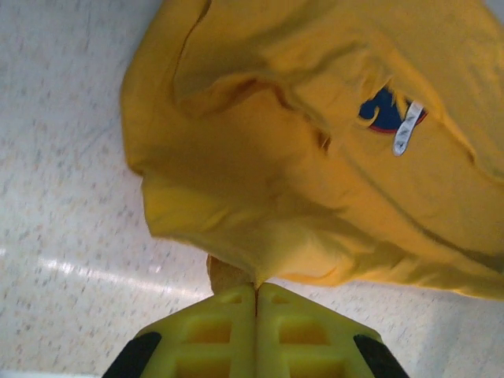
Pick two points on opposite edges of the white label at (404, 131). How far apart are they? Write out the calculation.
Physical size ≈ 6.1 cm
Opposite edges: (395, 154), (417, 103)
Size in pixels = √((417 - 395)² + (154 - 103)²) = 56 px
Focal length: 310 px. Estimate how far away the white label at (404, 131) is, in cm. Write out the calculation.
Depth = focal length · physical size / size in pixels = 310 · 6.1 / 56 = 33.8 cm
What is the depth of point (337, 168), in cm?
30.2
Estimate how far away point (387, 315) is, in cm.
39.3
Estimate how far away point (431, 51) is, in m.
0.321
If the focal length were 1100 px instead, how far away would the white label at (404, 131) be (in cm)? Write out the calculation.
Depth = focal length · physical size / size in pixels = 1100 · 6.1 / 56 = 119.8 cm
